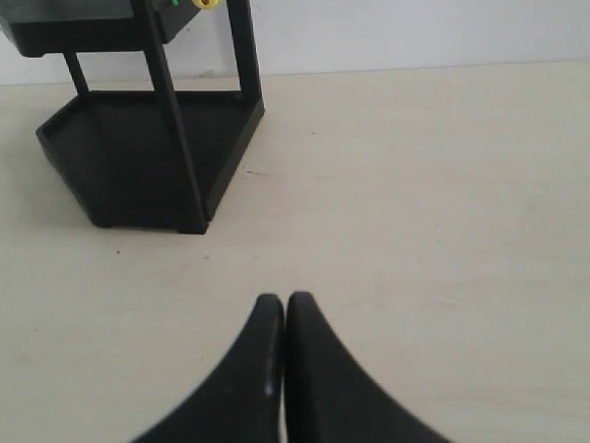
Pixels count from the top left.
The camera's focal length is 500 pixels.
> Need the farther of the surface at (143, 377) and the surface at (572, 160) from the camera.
The surface at (572, 160).
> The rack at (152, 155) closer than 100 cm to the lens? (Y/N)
Y.
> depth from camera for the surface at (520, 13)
~58.7 cm.
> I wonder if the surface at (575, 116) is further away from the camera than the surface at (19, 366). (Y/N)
Y.
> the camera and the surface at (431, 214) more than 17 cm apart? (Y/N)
Y.
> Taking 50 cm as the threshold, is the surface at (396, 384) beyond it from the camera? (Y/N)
N.
